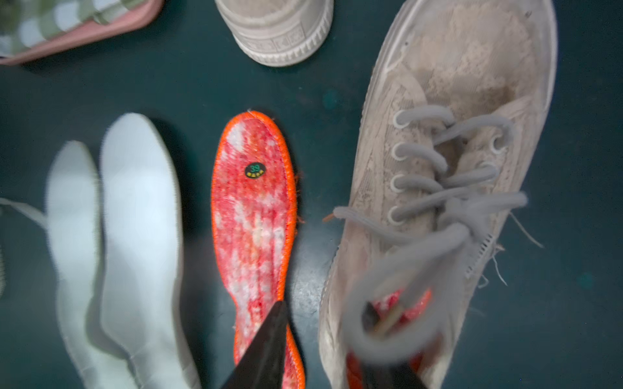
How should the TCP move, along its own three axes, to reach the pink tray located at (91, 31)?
It's 197 mm to the left, 119 mm up and 164 mm forward in the gripper's frame.

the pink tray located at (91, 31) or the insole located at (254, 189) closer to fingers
The insole is nearer.

